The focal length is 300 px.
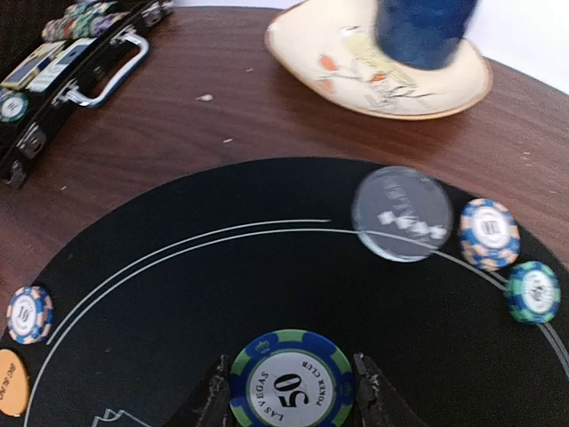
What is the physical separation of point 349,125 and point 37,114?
0.276 metres

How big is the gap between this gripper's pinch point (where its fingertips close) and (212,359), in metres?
0.069

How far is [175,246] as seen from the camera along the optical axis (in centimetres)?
17.2

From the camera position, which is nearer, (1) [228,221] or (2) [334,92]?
(1) [228,221]

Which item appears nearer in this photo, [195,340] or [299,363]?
[299,363]

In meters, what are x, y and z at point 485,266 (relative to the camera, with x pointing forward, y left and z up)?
(0.152, -0.118, -0.033)

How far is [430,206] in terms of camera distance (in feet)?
0.556

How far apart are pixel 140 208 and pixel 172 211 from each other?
0.081 ft

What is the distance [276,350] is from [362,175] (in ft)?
0.437

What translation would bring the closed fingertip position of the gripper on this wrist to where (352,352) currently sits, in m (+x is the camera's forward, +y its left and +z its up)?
(0.050, -0.031, -0.018)

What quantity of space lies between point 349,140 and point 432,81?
0.102m

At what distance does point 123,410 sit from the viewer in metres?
0.126

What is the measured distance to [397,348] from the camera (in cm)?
14.1

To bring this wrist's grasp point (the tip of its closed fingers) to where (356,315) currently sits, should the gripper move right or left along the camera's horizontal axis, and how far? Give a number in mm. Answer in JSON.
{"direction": "right", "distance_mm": 34}

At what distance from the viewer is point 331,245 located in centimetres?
16.9

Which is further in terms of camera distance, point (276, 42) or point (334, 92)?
point (276, 42)

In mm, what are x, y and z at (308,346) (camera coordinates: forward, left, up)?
(86, -6, -41)

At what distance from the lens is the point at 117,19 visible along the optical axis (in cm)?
25.8

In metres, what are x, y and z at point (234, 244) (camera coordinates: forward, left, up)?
(0.172, 0.032, -0.019)

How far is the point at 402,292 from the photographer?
15.5 centimetres

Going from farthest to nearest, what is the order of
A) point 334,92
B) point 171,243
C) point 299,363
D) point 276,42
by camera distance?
1. point 276,42
2. point 334,92
3. point 171,243
4. point 299,363

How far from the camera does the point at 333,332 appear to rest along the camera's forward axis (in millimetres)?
147

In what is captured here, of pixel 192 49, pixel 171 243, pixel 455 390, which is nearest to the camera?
pixel 455 390

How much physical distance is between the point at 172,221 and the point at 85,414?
0.137 m

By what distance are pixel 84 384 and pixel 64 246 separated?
9.6cm

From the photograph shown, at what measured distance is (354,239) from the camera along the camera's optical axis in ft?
0.559

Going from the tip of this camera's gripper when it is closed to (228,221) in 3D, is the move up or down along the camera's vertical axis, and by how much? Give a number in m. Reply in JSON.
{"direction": "up", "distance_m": 0.048}
